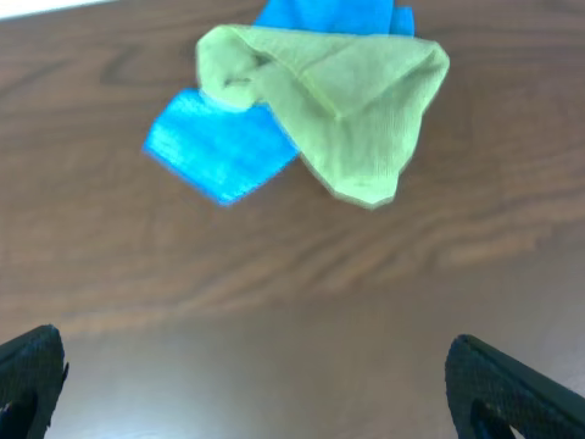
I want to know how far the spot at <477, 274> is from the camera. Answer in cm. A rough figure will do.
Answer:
Approximately 38 centimetres.
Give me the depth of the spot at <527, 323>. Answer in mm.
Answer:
Approximately 376 millimetres.
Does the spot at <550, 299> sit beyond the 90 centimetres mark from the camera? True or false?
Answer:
False.
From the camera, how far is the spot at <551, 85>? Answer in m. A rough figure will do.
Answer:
Approximately 0.43 metres.
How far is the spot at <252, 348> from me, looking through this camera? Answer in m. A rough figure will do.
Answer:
Approximately 0.35 metres.
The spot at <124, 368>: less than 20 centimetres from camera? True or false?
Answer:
False.
